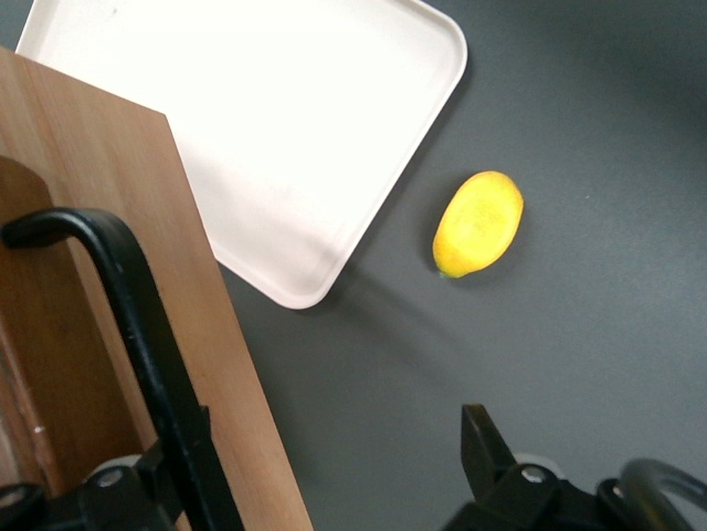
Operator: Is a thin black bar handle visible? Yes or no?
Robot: yes
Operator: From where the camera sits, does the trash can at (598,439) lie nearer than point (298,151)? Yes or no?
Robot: no trash can in view
